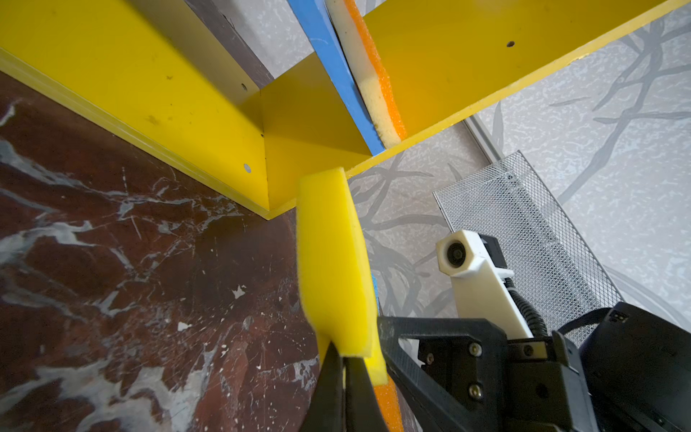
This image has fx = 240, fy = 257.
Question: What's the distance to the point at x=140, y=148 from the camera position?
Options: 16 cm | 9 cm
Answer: 16 cm

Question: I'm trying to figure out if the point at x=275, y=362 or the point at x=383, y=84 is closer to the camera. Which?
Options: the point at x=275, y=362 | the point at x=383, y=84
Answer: the point at x=383, y=84

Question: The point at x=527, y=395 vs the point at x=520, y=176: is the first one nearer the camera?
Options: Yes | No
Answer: Yes

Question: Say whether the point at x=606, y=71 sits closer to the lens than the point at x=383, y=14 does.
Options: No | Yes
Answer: No

